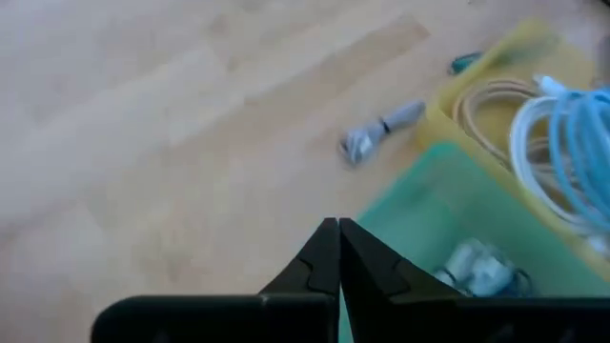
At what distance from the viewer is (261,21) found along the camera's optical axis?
38.3cm

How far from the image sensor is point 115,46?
13.81 inches

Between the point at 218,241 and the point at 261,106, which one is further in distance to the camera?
the point at 261,106

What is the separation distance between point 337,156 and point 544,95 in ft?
0.743

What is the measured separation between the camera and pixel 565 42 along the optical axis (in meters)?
0.347

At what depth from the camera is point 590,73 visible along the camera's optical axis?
34.7cm

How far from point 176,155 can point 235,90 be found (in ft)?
0.318

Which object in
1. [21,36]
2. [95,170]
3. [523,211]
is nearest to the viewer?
[523,211]

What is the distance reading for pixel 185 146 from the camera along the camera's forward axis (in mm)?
318

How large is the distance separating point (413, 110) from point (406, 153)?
0.163 ft

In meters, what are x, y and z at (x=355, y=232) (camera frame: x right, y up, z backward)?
(0.014, -0.017, -0.092)

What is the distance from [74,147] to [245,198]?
0.180 m

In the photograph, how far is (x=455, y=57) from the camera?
1.288 ft

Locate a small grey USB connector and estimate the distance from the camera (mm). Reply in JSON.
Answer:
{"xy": [380, 131], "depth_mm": 330}

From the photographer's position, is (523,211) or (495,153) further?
(495,153)

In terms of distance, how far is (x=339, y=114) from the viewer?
348 mm

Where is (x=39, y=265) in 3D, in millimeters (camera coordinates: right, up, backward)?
(-235, -80, -268)

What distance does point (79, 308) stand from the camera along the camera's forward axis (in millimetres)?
259
